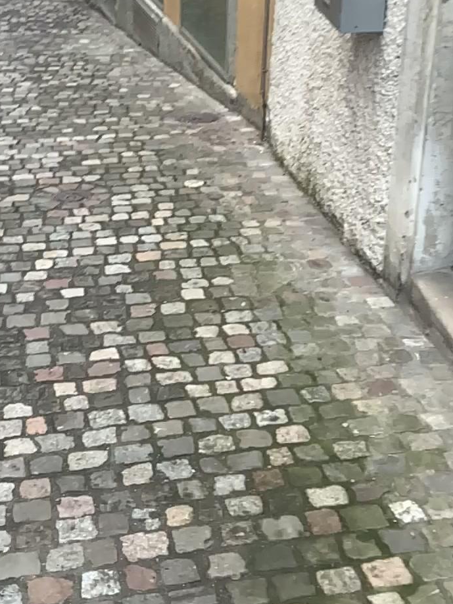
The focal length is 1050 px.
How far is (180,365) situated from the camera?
3.34 meters

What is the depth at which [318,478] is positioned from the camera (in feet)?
9.01

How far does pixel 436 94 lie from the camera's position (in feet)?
11.2

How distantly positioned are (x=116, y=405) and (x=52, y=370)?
31cm

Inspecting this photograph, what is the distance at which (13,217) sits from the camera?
14.8 feet

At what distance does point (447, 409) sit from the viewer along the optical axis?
10.0ft

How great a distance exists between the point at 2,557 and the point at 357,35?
2.17m

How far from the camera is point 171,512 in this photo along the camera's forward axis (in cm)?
262

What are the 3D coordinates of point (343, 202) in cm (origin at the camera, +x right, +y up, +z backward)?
(50, 42, -442)

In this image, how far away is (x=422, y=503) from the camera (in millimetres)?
2646

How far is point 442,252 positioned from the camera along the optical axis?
3.74 metres

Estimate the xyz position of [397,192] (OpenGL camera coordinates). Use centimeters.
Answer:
(61, 38, -369)

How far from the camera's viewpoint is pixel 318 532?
2.54m

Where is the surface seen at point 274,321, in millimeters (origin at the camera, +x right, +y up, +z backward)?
(164, -63, -3626)
